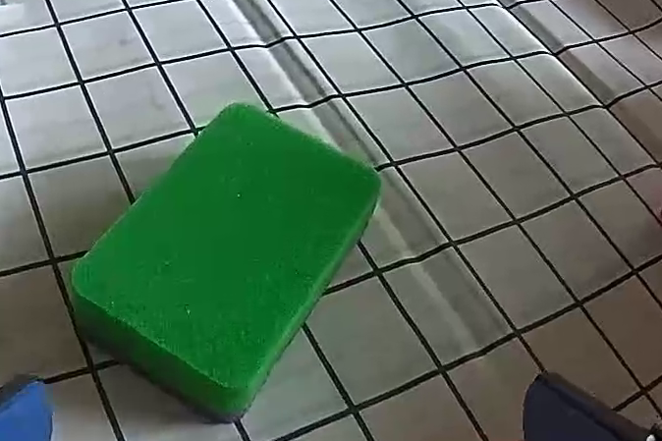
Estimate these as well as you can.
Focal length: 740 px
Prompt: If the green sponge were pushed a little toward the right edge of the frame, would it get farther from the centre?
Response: no

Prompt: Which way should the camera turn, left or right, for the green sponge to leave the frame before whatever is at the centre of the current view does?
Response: right

